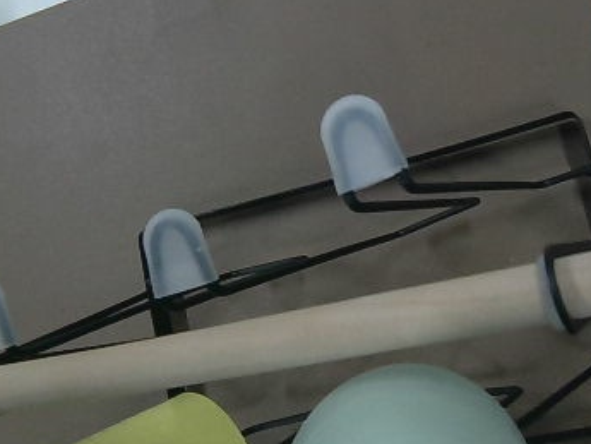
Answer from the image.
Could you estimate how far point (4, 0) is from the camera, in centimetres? The camera is 61.4 cm from point (4, 0).
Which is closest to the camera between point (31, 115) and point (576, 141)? Should be point (576, 141).
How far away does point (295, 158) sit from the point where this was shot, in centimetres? Roughly 39.7 cm from the viewpoint.
